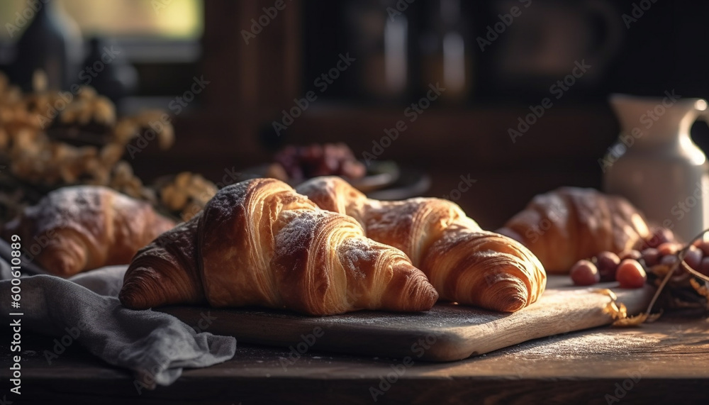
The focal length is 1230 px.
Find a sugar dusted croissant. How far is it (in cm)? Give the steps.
Location: (275, 258)
Edge pixels: (142, 252), (425, 278)
Span in pixels = √((425 - 142)² + (278 - 252)²) = 284 px
True span ≈ 16.2 cm
Distance = focal length · true span / span in pixels = 1230 · 16.2 / 284 = 70.2 cm
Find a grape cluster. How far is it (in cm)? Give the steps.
Location: (320, 162)
Edge pixels: (274, 159), (364, 165)
Span in pixels = √((364 - 274)² + (165 - 159)²) = 90 px
True span ≈ 7.4 cm
Distance = focal length · true span / span in pixels = 1230 · 7.4 / 90 = 101.1 cm
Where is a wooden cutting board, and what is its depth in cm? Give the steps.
Location: (420, 329)
Edge pixels: (165, 311), (647, 304)
Span in pixels = √((647 - 165)² + (311 - 304)²) = 482 px
True span ≈ 27.0 cm
Distance = focal length · true span / span in pixels = 1230 · 27.0 / 482 = 68.9 cm
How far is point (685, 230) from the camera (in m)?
0.859
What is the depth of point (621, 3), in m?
1.419
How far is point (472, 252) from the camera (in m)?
0.718
